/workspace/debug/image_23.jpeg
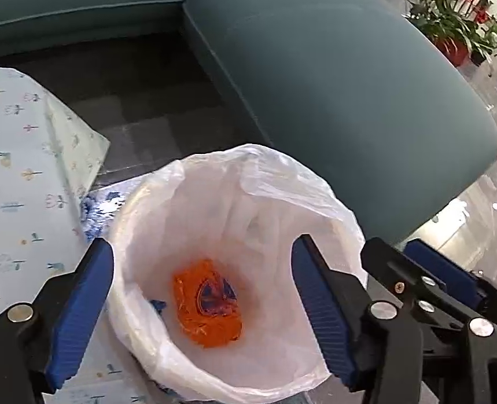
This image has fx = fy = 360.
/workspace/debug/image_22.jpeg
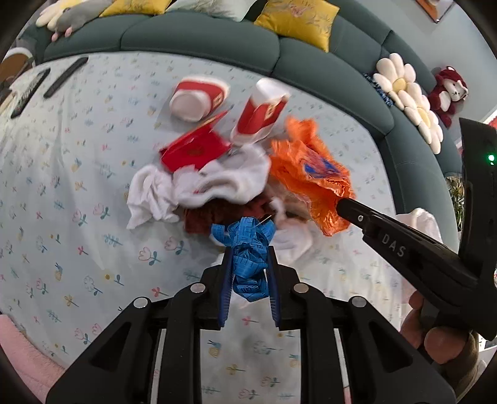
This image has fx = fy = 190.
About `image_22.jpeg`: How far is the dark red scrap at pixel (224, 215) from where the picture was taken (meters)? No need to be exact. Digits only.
0.17
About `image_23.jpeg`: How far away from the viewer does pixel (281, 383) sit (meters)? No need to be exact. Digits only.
0.29
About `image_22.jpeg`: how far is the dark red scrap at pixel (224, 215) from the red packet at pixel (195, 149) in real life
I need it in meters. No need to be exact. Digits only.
0.11
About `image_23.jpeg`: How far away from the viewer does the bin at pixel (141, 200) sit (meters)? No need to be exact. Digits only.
0.32
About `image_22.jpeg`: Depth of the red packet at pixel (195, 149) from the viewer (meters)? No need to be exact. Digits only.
0.23
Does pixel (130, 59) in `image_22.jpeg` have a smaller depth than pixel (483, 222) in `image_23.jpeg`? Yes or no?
yes
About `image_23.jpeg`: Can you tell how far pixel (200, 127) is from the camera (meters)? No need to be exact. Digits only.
1.00
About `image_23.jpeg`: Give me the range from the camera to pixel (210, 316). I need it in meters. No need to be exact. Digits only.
0.50
